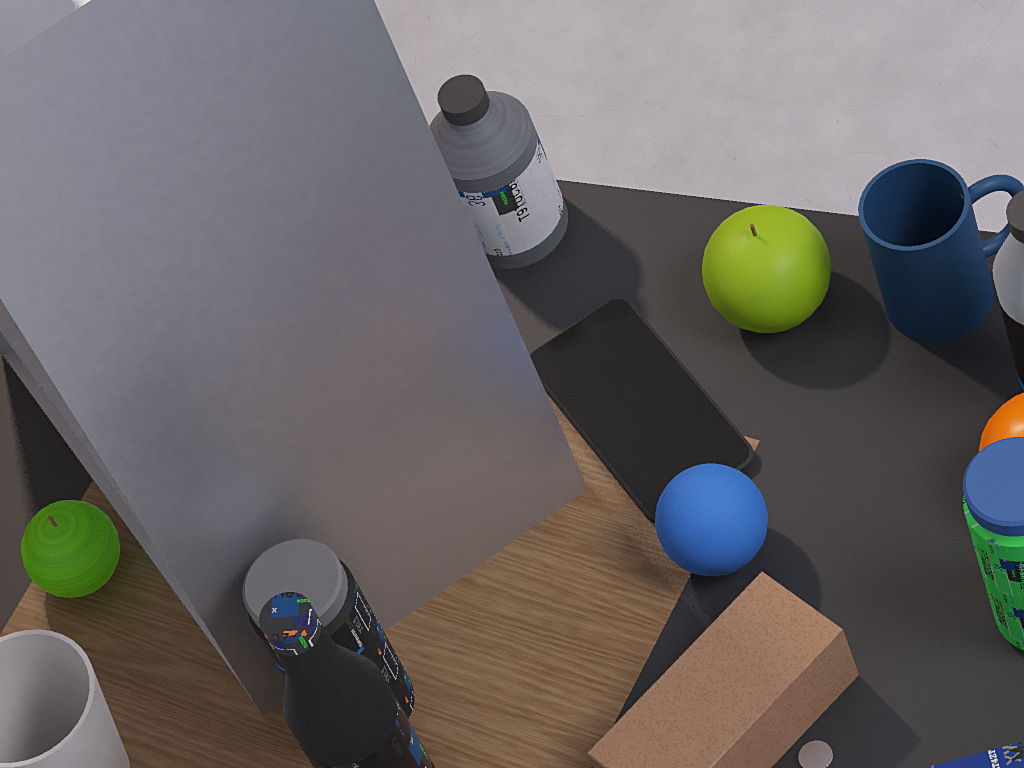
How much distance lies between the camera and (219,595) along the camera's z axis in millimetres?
2181

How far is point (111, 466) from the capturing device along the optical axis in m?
2.055

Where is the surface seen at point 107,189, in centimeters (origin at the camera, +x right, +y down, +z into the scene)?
(-20.4, -9.8, 191.3)

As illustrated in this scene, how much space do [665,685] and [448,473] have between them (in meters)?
0.185

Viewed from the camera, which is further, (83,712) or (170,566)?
(83,712)

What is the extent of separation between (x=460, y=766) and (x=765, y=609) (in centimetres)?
20.8

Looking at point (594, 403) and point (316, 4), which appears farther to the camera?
point (594, 403)

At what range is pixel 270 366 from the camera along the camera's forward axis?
207.3 cm

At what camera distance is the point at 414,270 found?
2.088 m

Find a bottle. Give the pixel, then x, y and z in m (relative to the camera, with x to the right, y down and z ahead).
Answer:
[336,695], at (-0.096, 0.171, 2.076)

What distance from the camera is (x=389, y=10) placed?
3418 millimetres

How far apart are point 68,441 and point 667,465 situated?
396mm

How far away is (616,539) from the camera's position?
228.9 cm

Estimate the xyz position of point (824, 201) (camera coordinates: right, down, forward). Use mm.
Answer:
(262, -153, 3181)

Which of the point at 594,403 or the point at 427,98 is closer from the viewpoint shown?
the point at 594,403

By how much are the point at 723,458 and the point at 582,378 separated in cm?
11.3

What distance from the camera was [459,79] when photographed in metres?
2.335

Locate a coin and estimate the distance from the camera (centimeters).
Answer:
(815,755), 217.3 centimeters

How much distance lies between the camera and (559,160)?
3.275m
